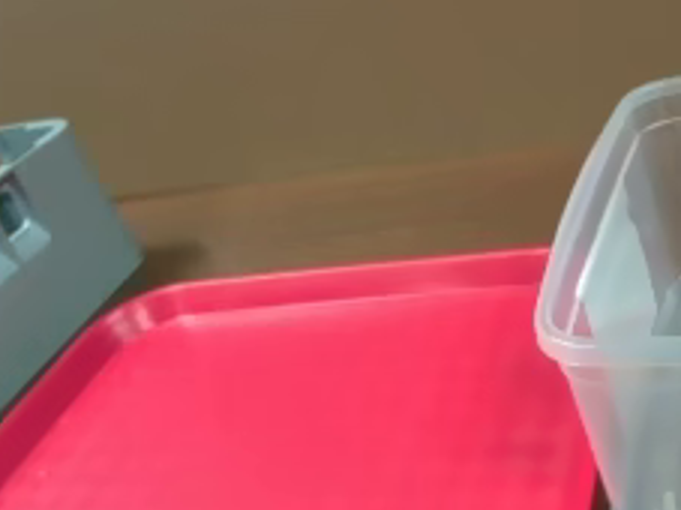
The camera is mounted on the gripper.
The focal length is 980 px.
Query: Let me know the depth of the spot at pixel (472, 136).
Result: 635 mm
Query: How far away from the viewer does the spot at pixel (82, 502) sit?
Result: 437 mm
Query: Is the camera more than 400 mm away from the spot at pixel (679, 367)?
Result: Nope
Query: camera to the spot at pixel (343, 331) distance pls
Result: 492 mm
